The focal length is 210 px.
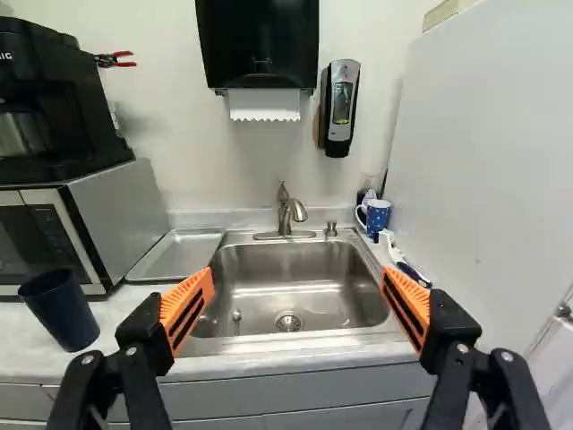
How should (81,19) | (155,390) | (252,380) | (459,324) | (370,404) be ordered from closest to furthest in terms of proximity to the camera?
(155,390), (459,324), (252,380), (370,404), (81,19)

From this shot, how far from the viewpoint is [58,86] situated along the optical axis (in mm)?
474

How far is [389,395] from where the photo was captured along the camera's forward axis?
491mm

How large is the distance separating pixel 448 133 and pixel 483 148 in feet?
0.40

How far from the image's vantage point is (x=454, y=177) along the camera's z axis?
51.9 cm

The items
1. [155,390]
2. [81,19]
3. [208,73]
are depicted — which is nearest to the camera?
[155,390]

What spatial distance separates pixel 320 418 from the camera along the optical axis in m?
0.52

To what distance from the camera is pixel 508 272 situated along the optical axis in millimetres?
393

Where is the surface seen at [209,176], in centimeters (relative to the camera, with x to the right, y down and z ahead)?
(-34.9, -19.8, 87.6)

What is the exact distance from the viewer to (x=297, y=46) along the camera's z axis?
1.731 feet

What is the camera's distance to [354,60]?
28.43 inches

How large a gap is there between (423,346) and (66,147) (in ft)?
2.77

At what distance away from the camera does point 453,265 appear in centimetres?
53.0

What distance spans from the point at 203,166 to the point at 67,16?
23.24 inches

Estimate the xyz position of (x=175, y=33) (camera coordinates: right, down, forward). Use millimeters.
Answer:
(-379, -610, 665)

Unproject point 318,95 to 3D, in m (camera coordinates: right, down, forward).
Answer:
(0.084, -0.473, 0.776)

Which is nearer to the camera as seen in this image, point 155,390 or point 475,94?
point 155,390

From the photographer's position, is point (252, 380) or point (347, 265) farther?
point (347, 265)

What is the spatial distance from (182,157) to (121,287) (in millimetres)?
499

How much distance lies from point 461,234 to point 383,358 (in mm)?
336

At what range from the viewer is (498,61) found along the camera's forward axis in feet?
1.30

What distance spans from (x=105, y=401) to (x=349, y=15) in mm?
980

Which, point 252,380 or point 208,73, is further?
point 208,73
